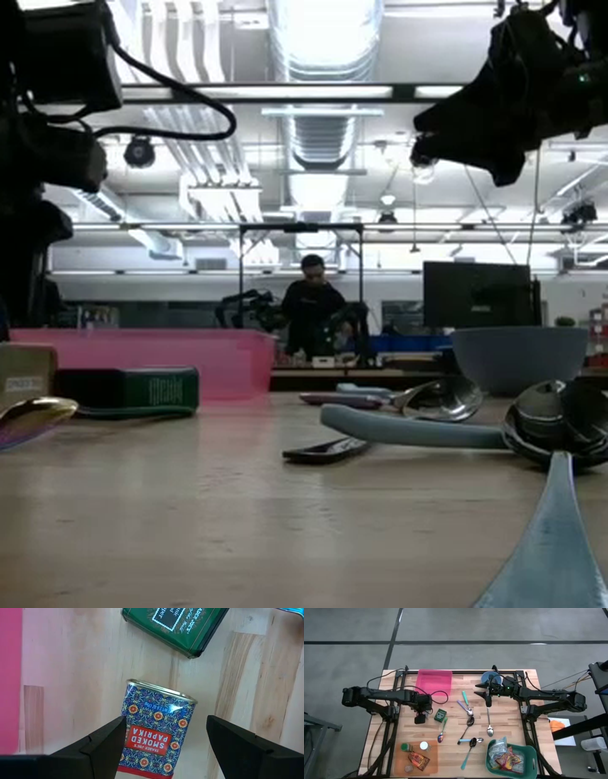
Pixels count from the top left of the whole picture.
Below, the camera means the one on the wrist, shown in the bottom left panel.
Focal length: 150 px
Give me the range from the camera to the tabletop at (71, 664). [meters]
0.17 meters
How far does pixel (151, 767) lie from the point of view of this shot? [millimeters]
126 millimeters
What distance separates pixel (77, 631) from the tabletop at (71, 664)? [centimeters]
4 centimeters
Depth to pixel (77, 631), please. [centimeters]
16 centimeters
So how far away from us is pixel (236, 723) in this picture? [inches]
7 inches
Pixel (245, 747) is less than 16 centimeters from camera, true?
yes
